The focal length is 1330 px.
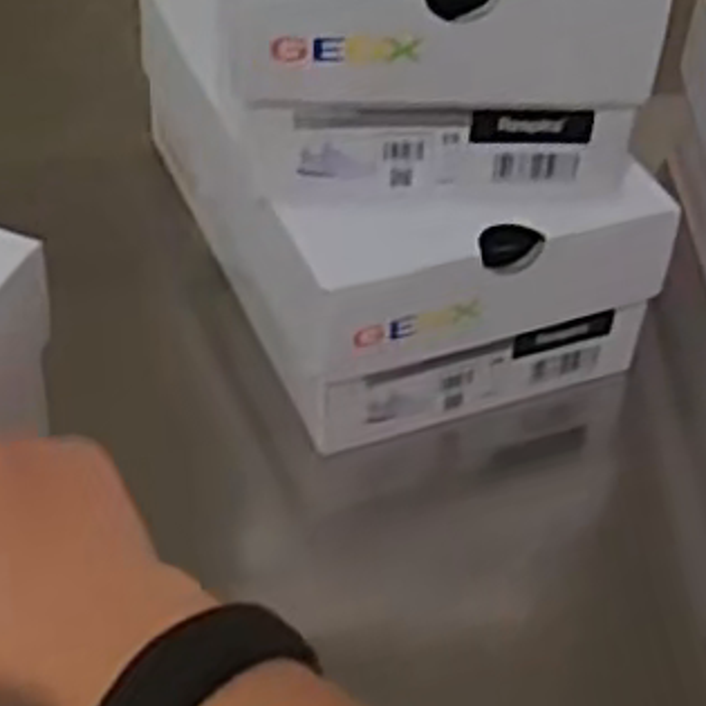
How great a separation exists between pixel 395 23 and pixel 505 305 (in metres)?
0.14

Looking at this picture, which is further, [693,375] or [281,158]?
[693,375]

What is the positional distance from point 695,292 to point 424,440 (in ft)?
0.68

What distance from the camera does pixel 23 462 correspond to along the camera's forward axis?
0.41 metres

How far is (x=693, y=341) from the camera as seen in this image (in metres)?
0.73

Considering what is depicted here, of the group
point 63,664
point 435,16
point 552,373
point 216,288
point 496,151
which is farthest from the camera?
point 216,288

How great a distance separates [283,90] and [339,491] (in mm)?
200

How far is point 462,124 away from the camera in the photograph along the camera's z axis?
0.55 m

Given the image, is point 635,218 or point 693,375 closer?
point 635,218

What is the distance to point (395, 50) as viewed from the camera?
508 mm

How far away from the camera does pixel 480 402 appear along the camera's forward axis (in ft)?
2.04

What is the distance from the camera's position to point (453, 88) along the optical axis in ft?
1.74

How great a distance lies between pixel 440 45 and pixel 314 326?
0.13 metres

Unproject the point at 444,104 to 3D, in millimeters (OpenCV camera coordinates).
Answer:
(38, -102, 538)

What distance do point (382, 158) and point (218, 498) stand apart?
24.9 centimetres

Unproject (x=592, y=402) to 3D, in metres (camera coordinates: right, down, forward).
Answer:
(0.118, 0.024, 0.655)

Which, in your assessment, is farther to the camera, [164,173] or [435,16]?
[164,173]

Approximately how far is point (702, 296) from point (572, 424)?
4.80 inches

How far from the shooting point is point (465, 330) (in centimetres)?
57.3

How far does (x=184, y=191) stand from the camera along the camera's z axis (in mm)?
711

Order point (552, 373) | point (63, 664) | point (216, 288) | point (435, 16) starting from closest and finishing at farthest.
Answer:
1. point (63, 664)
2. point (435, 16)
3. point (552, 373)
4. point (216, 288)

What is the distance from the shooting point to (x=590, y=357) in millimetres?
632

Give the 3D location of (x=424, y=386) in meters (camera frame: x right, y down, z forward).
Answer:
(0.032, 0.015, 0.595)
